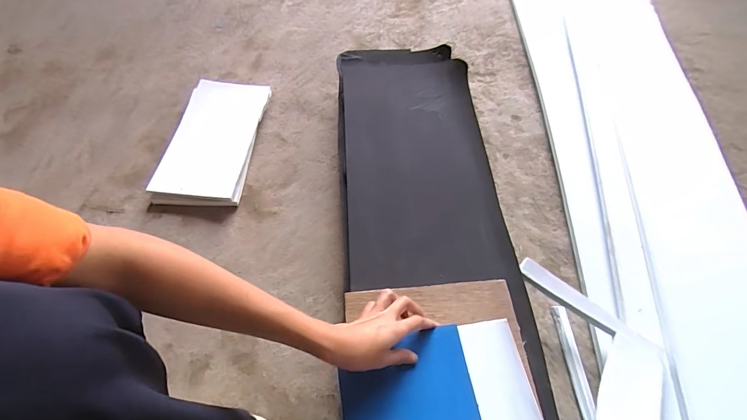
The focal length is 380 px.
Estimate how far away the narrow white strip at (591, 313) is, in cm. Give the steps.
Edge pixels: (521, 262), (661, 357)
Real size ≈ 24.1 cm
Apparent size = sqrt((661 - 521)^2 + (357 - 262)^2) = 169 px
Distance = focal length * real size / apparent size = 380 * 24.1 / 169 = 54.2 cm
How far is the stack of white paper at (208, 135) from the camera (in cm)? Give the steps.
Edge pixels: (225, 82), (189, 205)
Real size ≈ 25.1 cm
Apparent size = sqrt((225 - 189)^2 + (205 - 82)^2) = 128 px
Distance = focal length * real size / apparent size = 380 * 25.1 / 128 = 74.5 cm
